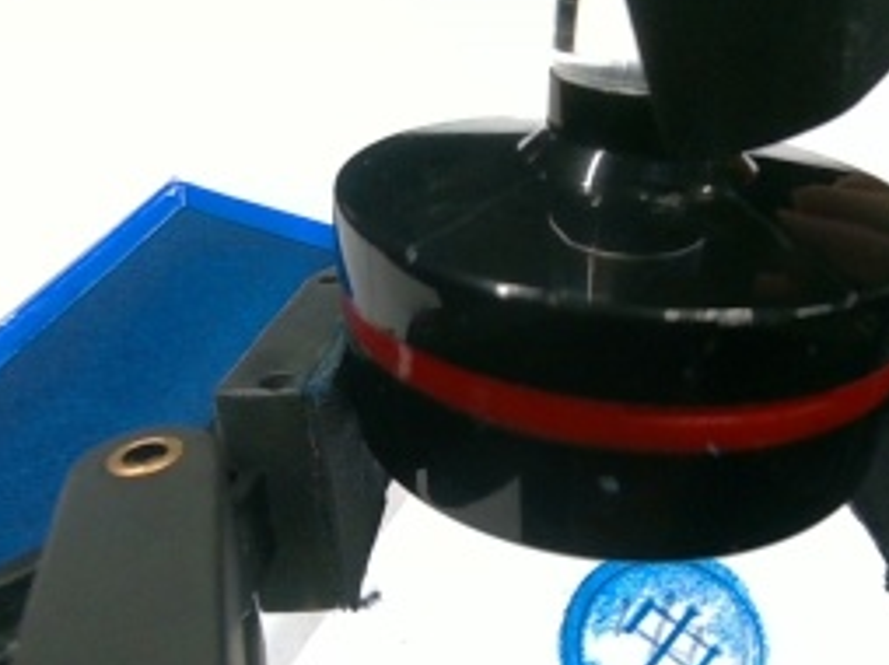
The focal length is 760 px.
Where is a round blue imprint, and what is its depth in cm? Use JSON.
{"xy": [659, 631], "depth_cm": 16.4}
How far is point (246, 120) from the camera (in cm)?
29.1
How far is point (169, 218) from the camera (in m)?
0.231
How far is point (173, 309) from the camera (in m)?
0.207
